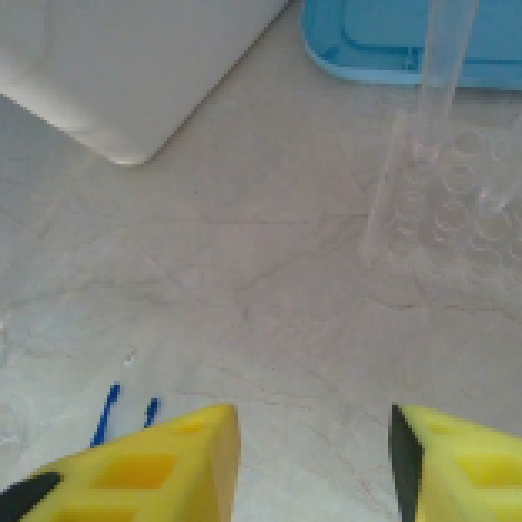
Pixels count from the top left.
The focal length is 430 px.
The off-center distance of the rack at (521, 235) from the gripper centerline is 10.9 cm to the right.
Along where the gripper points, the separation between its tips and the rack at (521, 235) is 13.9 cm.
